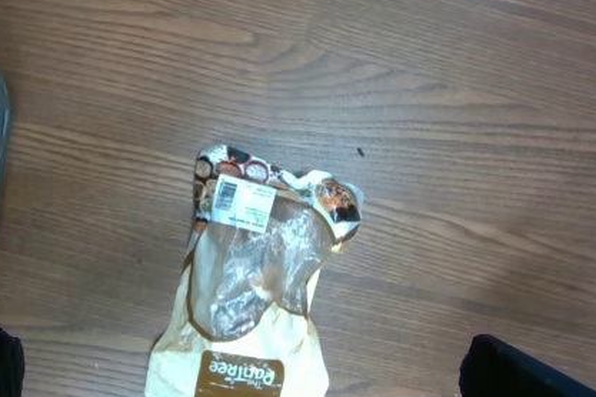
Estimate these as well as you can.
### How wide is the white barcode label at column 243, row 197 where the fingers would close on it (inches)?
My estimate is 1.8 in.

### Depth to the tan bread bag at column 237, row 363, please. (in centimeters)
Depth: 37.4 cm.

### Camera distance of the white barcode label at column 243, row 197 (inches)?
The white barcode label at column 243, row 197 sits about 15.0 in away.

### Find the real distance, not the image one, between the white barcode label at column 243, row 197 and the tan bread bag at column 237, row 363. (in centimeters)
Roughly 13.4 cm in a straight line.

